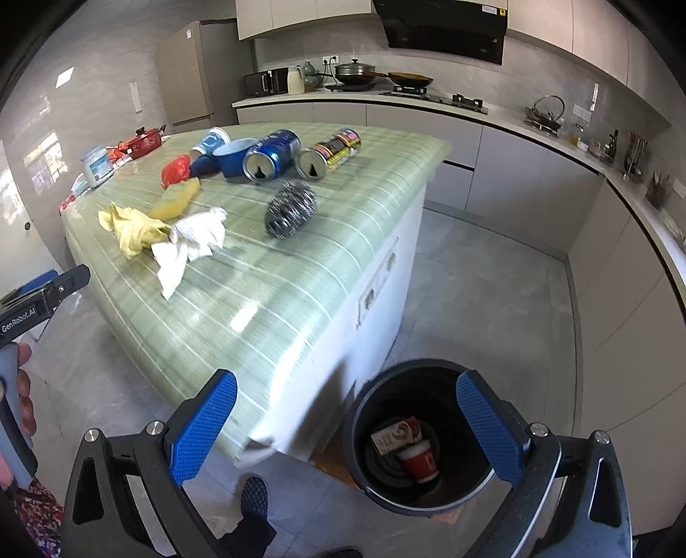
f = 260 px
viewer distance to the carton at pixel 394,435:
0.49 m
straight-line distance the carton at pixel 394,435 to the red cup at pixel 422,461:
0.08 m
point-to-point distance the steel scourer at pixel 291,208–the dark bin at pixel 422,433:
0.52 m
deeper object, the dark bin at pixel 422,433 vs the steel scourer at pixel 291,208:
The dark bin
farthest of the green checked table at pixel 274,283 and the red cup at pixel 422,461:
The red cup
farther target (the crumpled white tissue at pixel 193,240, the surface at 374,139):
The surface at 374,139
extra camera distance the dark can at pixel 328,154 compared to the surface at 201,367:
0.16 m
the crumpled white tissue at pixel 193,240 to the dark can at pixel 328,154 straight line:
0.22 m
